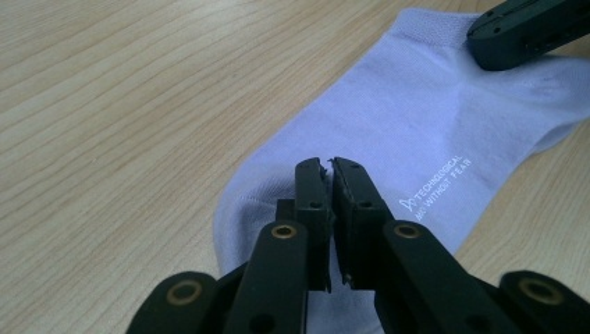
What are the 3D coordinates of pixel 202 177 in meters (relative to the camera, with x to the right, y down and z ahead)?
(-0.038, 0.004, 0.123)

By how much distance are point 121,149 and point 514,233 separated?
0.546 ft

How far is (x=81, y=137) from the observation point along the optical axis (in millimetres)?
126

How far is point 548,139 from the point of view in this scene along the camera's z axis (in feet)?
0.442

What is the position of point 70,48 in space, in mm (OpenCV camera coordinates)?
(-108, -57, 143)

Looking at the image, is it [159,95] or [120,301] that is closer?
[120,301]

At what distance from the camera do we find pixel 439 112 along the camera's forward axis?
12.9 centimetres

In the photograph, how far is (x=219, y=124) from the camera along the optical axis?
133mm

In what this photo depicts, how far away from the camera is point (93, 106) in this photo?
0.132m

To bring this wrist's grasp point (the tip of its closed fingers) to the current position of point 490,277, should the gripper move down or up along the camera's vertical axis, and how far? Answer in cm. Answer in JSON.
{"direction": "down", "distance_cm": 3.5}

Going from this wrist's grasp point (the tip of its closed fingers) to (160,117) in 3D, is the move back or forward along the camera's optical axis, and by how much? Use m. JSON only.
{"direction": "forward", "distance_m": 0.019}

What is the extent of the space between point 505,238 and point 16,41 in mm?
236

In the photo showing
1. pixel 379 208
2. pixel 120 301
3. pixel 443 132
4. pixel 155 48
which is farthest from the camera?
pixel 155 48

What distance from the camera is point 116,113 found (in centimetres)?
13.2

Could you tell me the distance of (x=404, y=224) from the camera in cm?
7.0

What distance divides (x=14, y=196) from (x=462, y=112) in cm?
18.2

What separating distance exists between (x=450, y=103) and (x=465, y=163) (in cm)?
3.0

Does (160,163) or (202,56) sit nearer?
(160,163)

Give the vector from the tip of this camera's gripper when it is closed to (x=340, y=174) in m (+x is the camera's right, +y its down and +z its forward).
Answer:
(0.004, -0.005, -0.022)

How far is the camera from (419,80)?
0.441ft

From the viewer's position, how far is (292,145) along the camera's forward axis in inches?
4.54

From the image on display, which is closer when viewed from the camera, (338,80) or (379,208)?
(379,208)

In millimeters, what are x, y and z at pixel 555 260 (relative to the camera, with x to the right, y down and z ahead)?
(105, 38, 121)

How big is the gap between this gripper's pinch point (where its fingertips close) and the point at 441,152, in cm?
5.1

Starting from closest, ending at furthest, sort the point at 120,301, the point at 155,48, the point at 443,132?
1. the point at 120,301
2. the point at 443,132
3. the point at 155,48

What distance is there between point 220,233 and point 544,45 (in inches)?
5.60

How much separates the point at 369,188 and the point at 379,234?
1.4 cm
